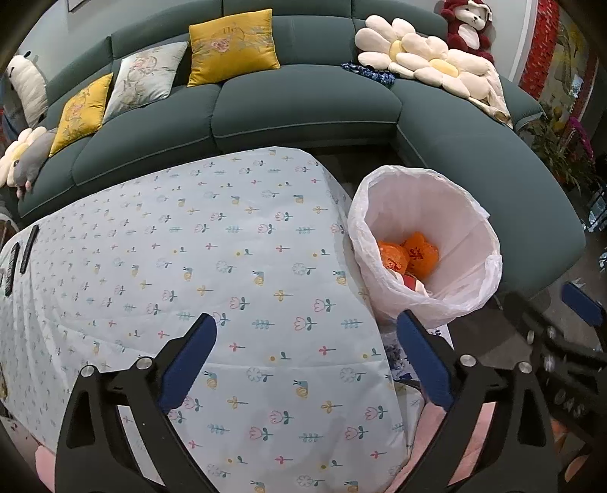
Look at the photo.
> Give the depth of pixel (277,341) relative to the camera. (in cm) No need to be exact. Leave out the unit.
24
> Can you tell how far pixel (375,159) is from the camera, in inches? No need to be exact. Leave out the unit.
43
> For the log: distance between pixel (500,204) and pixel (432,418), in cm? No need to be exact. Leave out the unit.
54
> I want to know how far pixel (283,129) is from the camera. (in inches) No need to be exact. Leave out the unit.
29
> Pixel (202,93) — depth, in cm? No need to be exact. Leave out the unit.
75
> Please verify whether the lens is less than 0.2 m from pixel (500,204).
No
